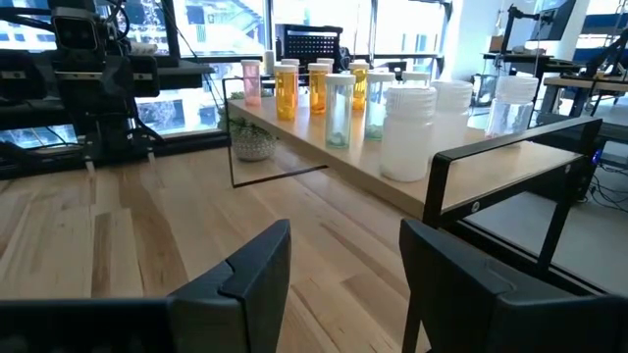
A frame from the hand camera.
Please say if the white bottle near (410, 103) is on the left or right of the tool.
right

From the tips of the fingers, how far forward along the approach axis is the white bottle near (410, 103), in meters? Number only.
0.107

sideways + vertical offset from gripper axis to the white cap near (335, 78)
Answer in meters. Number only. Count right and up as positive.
[0.001, 0.039]

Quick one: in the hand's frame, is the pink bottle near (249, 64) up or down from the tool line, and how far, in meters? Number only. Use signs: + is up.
0.048

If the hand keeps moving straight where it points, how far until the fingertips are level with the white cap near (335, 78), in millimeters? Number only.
176

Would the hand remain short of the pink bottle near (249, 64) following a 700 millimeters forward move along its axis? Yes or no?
No.

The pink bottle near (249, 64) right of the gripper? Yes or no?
No.

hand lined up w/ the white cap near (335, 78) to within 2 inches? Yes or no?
Yes.

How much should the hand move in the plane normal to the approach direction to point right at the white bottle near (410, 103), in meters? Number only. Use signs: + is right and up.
[0.046, 0.029]

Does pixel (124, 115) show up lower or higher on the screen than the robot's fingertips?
Higher.

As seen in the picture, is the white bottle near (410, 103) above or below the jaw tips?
Above.

